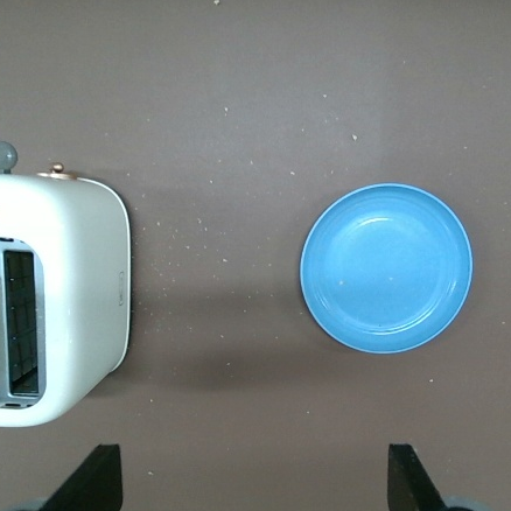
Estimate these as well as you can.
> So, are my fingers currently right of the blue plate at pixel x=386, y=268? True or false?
False
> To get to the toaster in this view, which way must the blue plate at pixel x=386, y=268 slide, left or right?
left
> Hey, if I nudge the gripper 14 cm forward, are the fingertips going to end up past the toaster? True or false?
False
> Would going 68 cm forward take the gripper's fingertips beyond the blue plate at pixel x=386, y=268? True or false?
True
